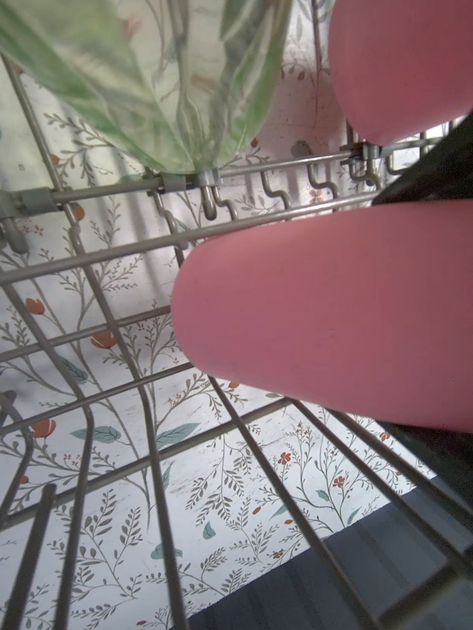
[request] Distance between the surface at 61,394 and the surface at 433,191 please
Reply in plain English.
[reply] The Euclidean distance from the surface at 61,394 to the surface at 433,191 measures 21.5 centimeters.
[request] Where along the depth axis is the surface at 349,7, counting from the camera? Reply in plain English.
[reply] The range from the camera to the surface at 349,7 is 12.0 centimeters.
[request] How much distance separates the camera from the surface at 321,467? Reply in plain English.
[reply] The distance between the lens and the surface at 321,467 is 29.1 centimeters.
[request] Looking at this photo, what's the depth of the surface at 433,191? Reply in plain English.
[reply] The surface at 433,191 appears at a camera distance of 8.0 centimeters.
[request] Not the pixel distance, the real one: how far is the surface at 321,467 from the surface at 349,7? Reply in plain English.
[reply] The distance of the surface at 321,467 from the surface at 349,7 is about 35.5 centimeters.
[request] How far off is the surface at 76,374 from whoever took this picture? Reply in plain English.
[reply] The surface at 76,374 sits 18.0 centimeters from the camera.
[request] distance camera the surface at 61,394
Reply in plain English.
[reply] Relative to the camera, the surface at 61,394 sits at a depth of 18.0 centimeters.
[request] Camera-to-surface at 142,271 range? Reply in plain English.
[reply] The surface at 142,271 has a depth from the camera of 17.5 centimeters.
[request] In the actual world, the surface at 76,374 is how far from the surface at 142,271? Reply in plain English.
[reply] The straight-line distance between the surface at 76,374 and the surface at 142,271 is 8.1 centimeters.
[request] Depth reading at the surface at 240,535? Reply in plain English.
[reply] The distance from the camera to the surface at 240,535 comes out to 27.9 centimeters.
